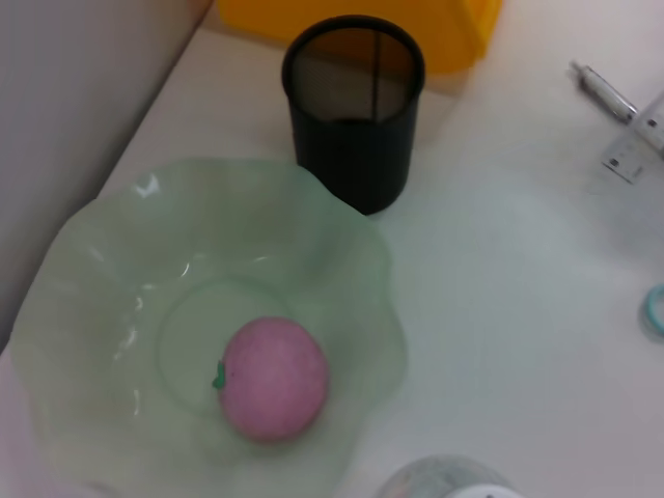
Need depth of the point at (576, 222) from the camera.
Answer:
Close to 43 centimeters.
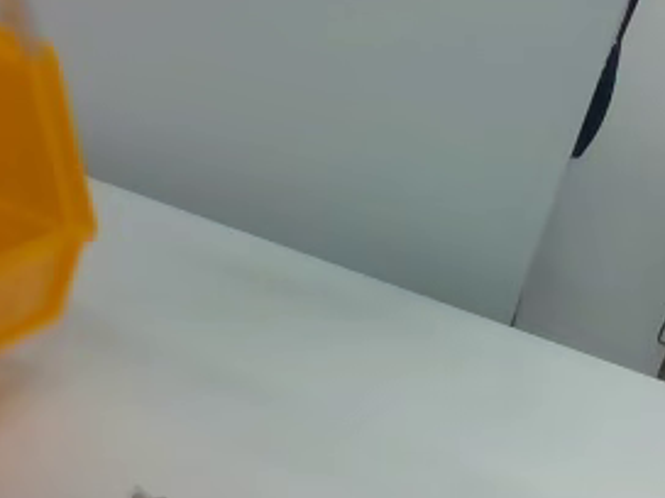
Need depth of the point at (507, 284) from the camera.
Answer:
Close to 91 centimeters.
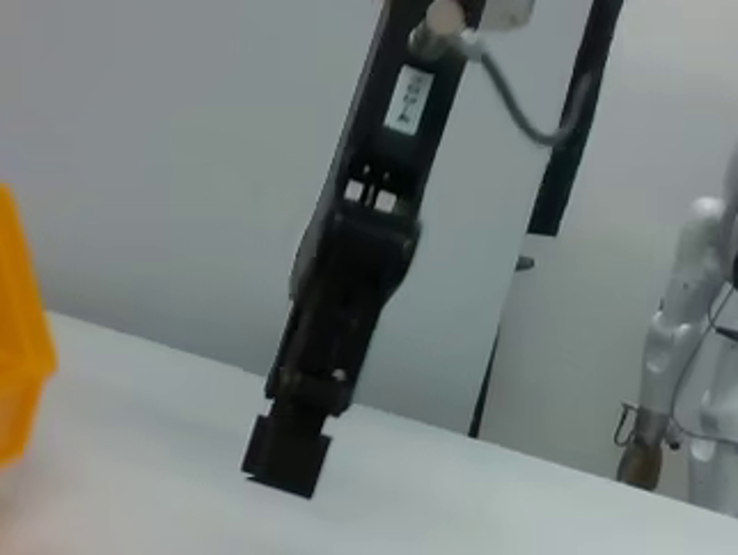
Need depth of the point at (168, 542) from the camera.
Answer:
Close to 54 centimeters.
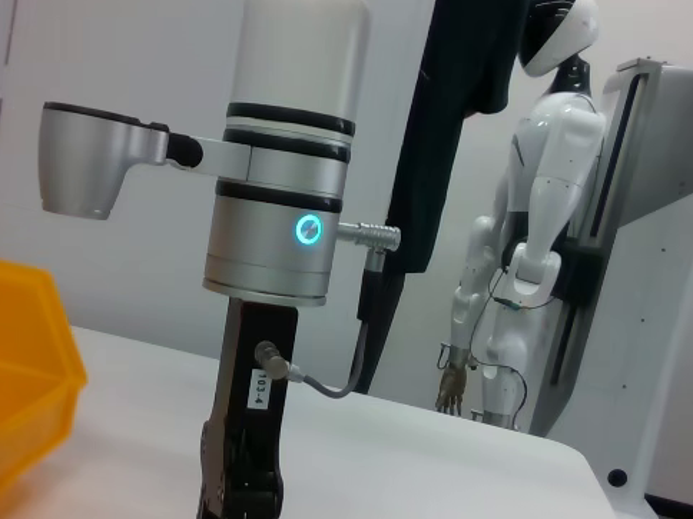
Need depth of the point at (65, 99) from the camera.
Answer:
Close to 86 centimeters.
